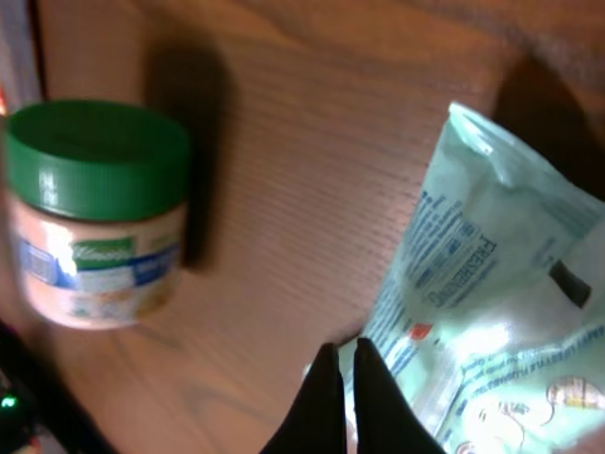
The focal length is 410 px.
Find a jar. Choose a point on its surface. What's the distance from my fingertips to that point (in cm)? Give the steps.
Where the fingertips would meet: at (337, 375), depth: about 9.5 cm
Jar: at (96, 151), depth: about 14.6 cm
Ahead = object depth - fingertip depth = 14.6 - 9.5 = 5.1 cm
Right of the fingertips: about -8.7 cm
Down from the fingertips: about -6.1 cm
Straight-line distance = sqrt(ahead^2 + right^2 + down^2) = sqrt(5.1^2 + (-8.7)^2 + (-6.1)^2) = 11.8 cm
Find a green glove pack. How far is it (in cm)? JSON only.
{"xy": [547, 327], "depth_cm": 10.9}
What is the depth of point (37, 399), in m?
0.425
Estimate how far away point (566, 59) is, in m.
0.097
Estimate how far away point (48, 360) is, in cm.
43.4
